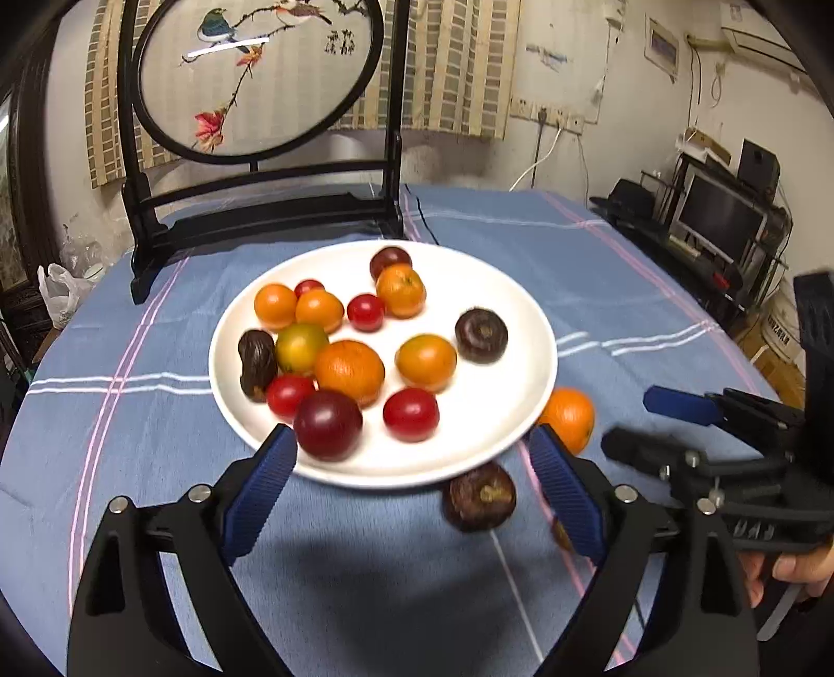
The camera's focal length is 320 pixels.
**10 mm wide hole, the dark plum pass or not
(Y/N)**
N

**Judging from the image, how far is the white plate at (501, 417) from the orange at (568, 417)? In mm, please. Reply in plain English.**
My estimate is 44 mm.

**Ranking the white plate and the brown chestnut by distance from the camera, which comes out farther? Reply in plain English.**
The white plate is the more distant one.

